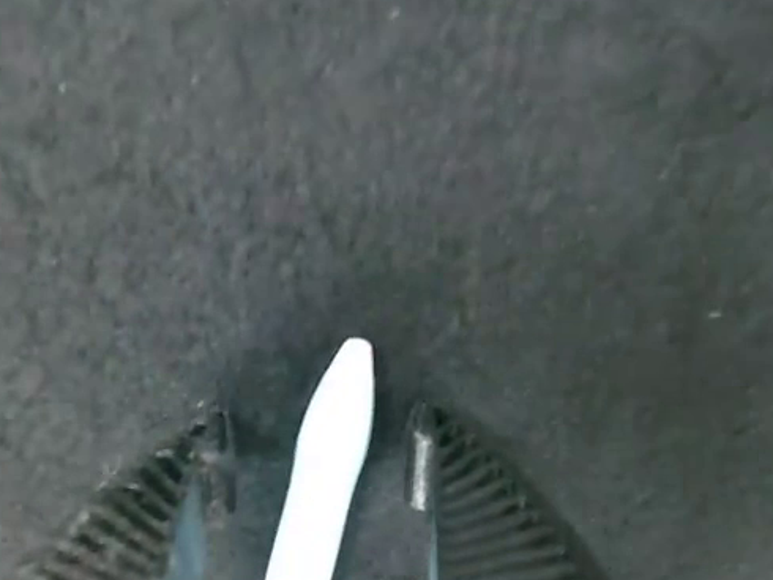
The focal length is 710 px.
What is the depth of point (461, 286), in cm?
11.2
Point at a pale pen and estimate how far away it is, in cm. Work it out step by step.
Position in the image: (305, 553)
Endpoints: (279, 527), (340, 542)
Apparent size = sqrt((340 - 279)**2 + (542 - 527)**2) = 63 px
Real size ~ 1.1 cm
Distance from the camera = focal length * real size / apparent size = 710 * 1.1 / 63 = 12.4 cm
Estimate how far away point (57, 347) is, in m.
0.115
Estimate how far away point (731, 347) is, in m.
0.117
